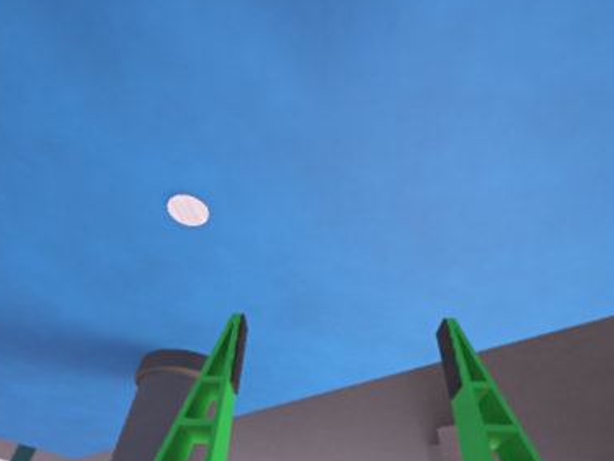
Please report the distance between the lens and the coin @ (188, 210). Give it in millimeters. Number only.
227
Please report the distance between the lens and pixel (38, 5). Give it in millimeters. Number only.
159
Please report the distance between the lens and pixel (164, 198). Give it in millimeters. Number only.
225
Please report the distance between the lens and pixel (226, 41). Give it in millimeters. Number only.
163
